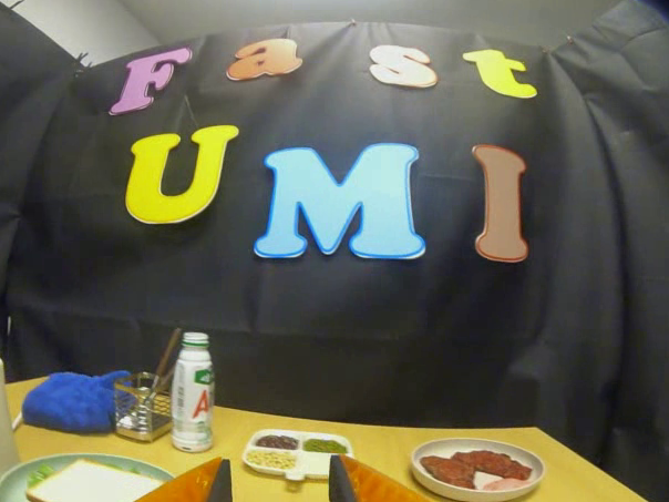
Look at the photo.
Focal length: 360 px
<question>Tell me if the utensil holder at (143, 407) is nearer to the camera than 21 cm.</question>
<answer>No.</answer>
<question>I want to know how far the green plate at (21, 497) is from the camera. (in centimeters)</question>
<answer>Roughly 16.4 cm.</answer>
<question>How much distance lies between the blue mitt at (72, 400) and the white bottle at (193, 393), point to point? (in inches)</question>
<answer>Roughly 8.8 in.</answer>
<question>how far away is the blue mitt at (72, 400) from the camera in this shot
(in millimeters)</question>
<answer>Roughly 419 mm.</answer>
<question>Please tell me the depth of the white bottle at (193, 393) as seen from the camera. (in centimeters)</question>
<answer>Roughly 44.2 cm.</answer>
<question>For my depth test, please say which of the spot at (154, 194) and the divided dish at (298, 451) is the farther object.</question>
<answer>The spot at (154, 194).</answer>
